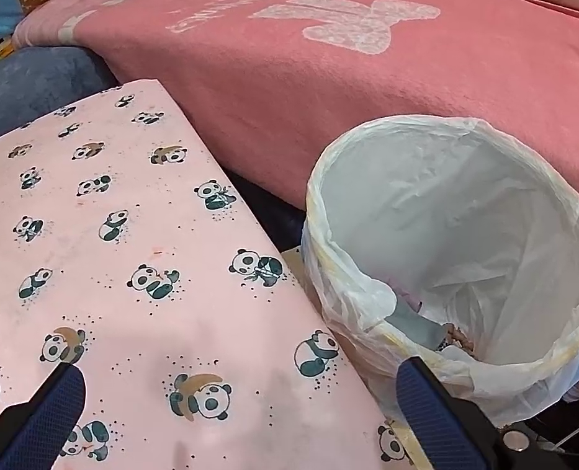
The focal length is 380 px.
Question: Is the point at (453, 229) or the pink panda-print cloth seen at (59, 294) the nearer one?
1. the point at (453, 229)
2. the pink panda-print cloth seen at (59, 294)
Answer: 2

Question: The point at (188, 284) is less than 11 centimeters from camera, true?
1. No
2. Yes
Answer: 1

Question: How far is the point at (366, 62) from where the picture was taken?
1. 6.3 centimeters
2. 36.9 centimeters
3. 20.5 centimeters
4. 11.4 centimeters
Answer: 2

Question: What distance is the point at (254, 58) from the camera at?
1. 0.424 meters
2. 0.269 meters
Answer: 1

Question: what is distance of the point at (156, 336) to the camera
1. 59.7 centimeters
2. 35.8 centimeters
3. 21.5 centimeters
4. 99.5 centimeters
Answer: 3

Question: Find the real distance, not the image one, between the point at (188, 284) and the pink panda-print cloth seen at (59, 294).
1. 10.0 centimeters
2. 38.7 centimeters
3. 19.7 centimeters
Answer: 1

